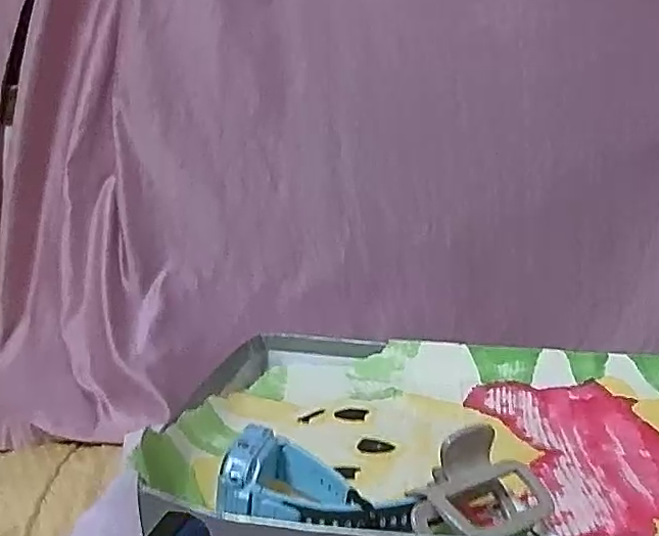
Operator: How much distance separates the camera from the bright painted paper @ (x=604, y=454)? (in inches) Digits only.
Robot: 14.5
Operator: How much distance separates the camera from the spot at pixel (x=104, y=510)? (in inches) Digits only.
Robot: 11.2
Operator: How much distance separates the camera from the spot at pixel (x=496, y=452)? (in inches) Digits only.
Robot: 14.5
